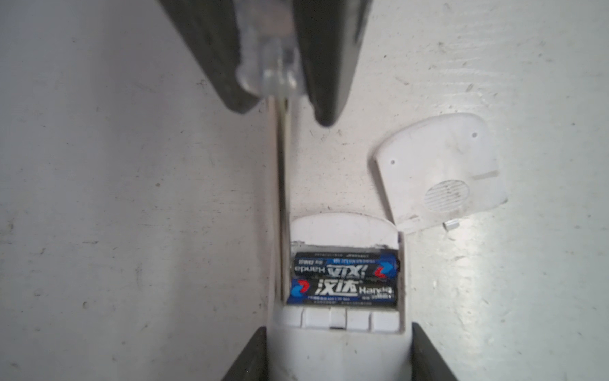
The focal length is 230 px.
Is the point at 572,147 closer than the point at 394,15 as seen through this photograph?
Yes

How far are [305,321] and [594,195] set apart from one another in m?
0.130

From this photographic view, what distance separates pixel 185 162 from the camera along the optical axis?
0.129 metres

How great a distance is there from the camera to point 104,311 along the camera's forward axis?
12.3 centimetres

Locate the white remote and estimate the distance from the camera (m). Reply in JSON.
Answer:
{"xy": [343, 228], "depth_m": 0.092}

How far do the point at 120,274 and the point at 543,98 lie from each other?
0.718 feet

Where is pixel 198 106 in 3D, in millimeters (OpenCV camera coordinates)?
(-55, -41, 134)

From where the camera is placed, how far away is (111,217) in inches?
5.22

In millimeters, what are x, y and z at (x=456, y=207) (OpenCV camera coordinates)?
(68, 7, 94)

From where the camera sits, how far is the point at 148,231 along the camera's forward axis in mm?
126

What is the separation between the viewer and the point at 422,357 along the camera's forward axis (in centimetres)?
6.7

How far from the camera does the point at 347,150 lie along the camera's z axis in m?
0.110

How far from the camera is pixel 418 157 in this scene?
101mm

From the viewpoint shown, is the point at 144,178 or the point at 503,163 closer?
the point at 503,163

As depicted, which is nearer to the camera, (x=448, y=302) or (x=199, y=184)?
(x=448, y=302)

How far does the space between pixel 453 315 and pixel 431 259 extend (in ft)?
0.075

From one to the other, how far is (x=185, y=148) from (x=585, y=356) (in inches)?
7.86

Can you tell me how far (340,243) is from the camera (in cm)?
9.1
